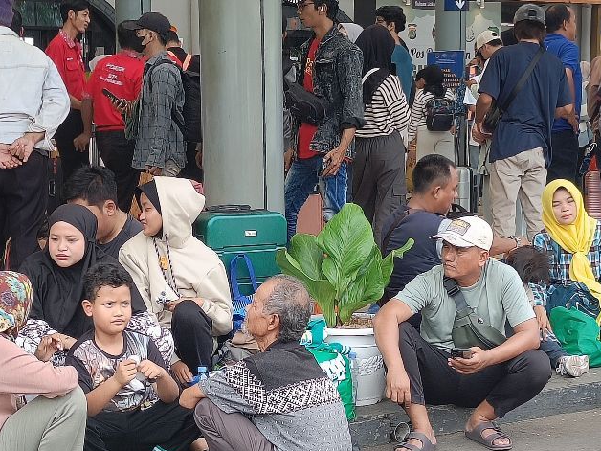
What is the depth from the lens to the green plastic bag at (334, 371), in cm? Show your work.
Opposite edges: (306, 344), (352, 422)
Actual span parallel to the image plane ≈ 40.7 cm
Apparent span = √((352 − 306)² + (422 − 344)²) = 91 px
Focal length ≈ 1310 px
Distance from the camera = focal length × actual span / apparent span = 1310 × 40.7 / 91 = 585.9 cm
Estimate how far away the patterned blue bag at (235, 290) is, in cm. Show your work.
Opposite edges: (237, 253), (244, 332)
Actual span parallel to the image plane ≈ 39.2 cm
Apparent span = √((244 − 237)² + (332 − 253)²) = 79 px
Distance from the camera = focal length × actual span / apparent span = 1310 × 39.2 / 79 = 650.0 cm
